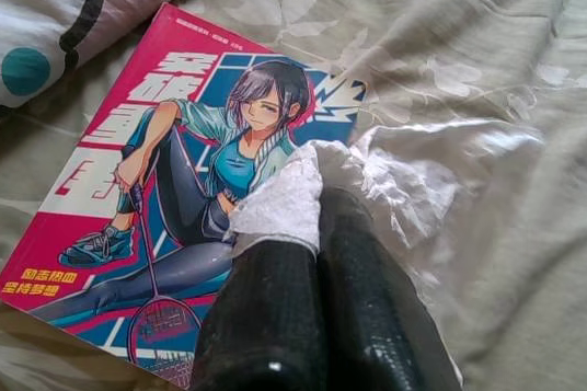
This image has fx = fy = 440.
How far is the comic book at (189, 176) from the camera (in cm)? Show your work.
True span ≈ 18.0 cm
Edges: (88, 342), (268, 50)
Span in pixels = sqrt((268 - 88)^2 + (342 - 50)^2) = 343 px
Depth = focal length * true span / span in pixels = 440 * 18.0 / 343 = 23.1 cm
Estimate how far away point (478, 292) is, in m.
0.231
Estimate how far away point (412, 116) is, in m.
0.258
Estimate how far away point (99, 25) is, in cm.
23.2
